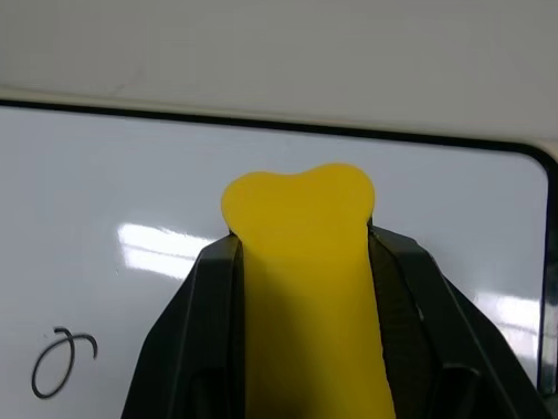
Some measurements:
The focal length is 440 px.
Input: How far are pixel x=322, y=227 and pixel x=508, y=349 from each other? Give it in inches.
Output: 1.8
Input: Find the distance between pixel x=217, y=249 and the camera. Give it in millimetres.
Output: 93
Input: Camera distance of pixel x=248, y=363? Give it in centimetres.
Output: 8.9
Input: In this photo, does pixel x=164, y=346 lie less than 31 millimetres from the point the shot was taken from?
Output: nope
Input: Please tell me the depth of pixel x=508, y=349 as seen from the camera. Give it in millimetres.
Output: 66
